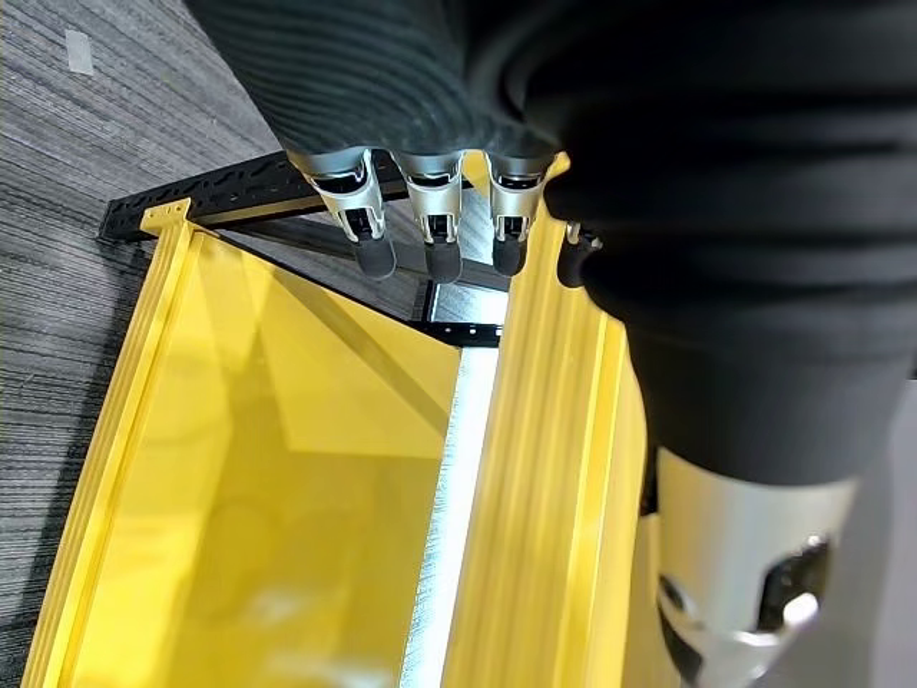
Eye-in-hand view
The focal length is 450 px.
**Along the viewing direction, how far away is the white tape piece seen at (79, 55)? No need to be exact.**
44 cm

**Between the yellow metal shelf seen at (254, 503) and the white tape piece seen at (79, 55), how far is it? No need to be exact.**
48 cm

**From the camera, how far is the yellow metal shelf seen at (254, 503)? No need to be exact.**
41 cm

